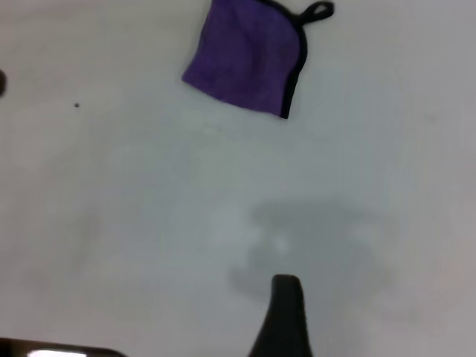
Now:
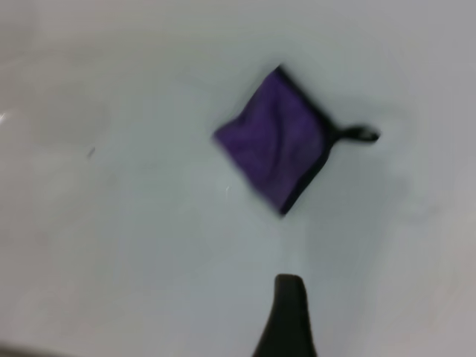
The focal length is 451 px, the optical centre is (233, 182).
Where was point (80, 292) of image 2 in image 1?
[73, 257]
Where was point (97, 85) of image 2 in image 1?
[77, 39]
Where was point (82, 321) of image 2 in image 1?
[77, 290]
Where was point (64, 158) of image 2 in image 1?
[47, 116]
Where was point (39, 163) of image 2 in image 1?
[21, 123]
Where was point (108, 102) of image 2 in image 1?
[89, 53]
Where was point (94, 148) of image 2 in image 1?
[78, 101]
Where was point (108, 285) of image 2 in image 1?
[104, 246]
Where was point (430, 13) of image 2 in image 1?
out of view
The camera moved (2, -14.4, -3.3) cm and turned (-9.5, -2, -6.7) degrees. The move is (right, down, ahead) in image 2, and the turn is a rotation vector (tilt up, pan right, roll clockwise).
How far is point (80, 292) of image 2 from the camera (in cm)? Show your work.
Match in image 1: (73, 257)
Lens distortion: small
Corrected for the turn = (73, 257) rotated by (9.5, 2, 6.7) degrees = (89, 164)
Shift in y = 164 − 292 = -128 px
Pixels from centre = 164 − 182 = -18 px
Depth = (focal length × move down − pixels from centre × move ahead) / shift = (451 × (-14.4) − (-18) × (-3.3)) / (-128) = (-6494.4 − 59.4) / (-128) = -6553.8 / (-128) = 51.2 cm
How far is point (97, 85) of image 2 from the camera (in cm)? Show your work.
Match in image 1: (77, 39)
Lens distortion: small
Corrected for the turn = (77, 39) rotated by (9.5, 2, 6.7) degrees = (107, -64)
Shift in y = -64 − 85 = -149 px
Pixels from centre = -64 − 182 = -246 px
Depth = (focal length × move down − pixels from centre × move ahead) / shift = (451 × (-14.4) − (-246) × (-3.3)) / (-149) = (-6494.4 − 811.8) / (-149) = -7306.2 / (-149) = 49.0 cm
